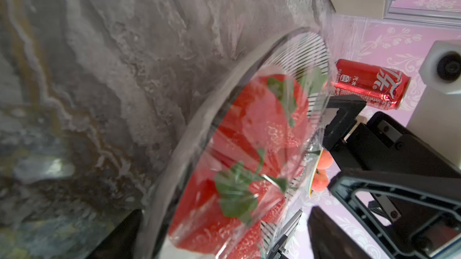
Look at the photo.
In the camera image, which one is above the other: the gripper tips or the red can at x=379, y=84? the red can at x=379, y=84
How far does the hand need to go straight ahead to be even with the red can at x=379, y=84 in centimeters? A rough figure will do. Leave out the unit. 24
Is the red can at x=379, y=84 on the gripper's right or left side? right
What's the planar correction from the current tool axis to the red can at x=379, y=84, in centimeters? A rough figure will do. right: 25; down: 3
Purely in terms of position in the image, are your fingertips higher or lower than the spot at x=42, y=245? higher
